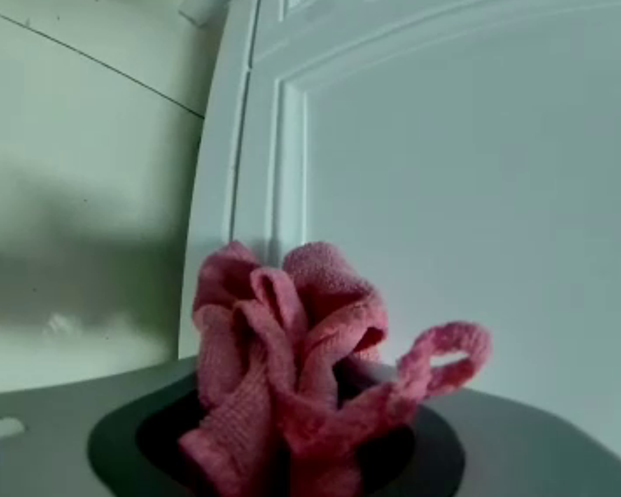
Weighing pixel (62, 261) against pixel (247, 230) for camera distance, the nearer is pixel (247, 230).
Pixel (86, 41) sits 20.9 cm from the camera.
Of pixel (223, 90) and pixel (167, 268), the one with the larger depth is pixel (167, 268).
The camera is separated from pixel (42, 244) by 19.6 cm.
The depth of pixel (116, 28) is 23.8 cm.
